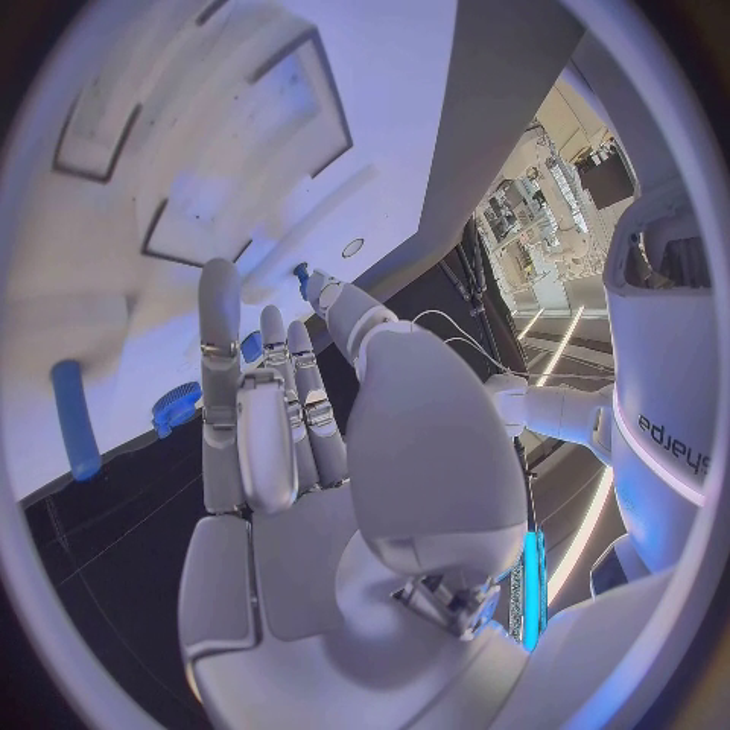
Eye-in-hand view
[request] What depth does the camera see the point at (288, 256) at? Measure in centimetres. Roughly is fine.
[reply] Approx. 12 cm
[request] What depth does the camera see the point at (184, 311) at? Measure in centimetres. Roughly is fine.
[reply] Approx. 9 cm
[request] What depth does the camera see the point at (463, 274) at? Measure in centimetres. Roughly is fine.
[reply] Approx. 66 cm
